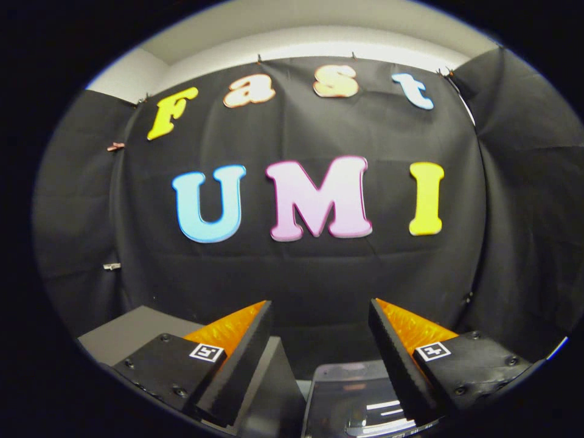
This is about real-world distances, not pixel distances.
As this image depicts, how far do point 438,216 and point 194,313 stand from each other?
1.186m

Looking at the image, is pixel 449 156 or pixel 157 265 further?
pixel 157 265

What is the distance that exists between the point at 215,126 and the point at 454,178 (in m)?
1.050

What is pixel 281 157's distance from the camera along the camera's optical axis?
0.713m

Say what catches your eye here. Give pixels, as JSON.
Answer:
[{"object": "glossy dark panel", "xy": [355, 398]}]

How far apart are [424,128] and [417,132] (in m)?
0.053

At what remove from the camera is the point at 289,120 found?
27.53 inches

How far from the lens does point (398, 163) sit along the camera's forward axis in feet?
2.128

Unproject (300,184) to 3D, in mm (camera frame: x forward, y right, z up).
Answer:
(702, 29, 143)

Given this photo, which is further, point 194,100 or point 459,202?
point 194,100

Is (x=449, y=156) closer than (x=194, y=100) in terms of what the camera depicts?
Yes

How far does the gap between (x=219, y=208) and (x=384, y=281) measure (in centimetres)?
71.2

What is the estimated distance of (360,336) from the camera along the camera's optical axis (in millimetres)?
678

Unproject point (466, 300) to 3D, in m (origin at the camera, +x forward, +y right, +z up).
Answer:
(0.603, 0.824, -0.456)

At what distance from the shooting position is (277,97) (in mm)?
699

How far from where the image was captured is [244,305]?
73.9cm

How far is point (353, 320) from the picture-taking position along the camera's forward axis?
0.683 meters

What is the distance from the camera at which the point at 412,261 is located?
2.133 ft
